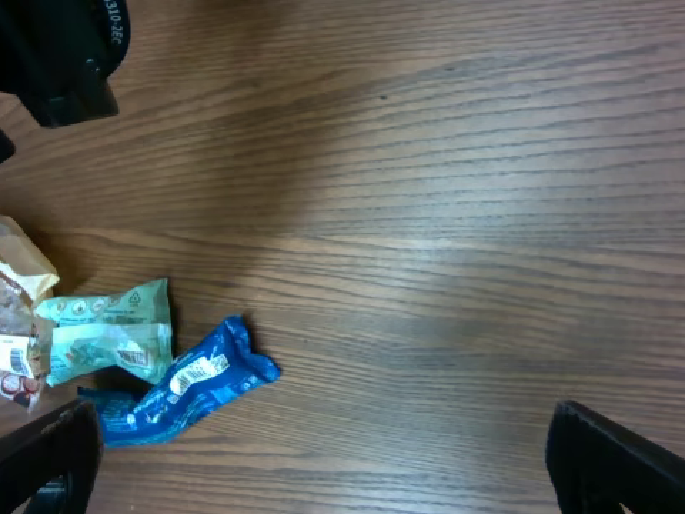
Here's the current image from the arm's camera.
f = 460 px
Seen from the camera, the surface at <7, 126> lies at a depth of 423 mm.
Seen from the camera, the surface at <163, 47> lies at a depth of 372 mm.
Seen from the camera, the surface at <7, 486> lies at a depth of 66 mm.
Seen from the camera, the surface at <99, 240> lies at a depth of 398 mm.
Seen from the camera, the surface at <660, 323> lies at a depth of 284 mm.
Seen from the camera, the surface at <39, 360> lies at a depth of 383 mm.
